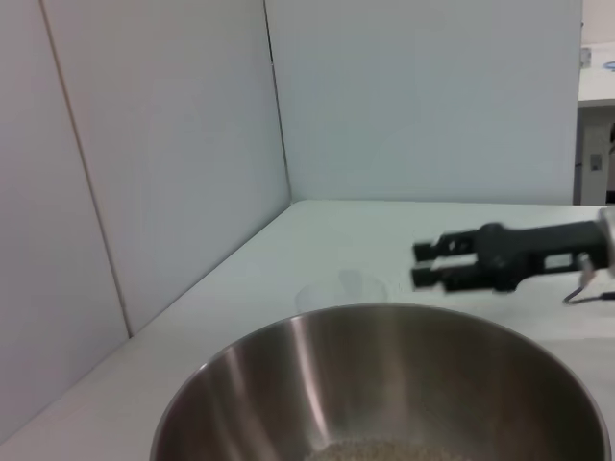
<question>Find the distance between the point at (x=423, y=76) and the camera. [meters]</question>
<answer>0.758 m</answer>
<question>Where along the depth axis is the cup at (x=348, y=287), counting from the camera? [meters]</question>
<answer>0.616 m</answer>
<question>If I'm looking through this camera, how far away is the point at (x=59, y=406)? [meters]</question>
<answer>0.485 m</answer>
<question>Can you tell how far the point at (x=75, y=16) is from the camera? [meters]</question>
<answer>0.495 m</answer>
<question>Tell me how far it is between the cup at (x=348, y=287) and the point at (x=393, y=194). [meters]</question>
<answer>0.266 m</answer>
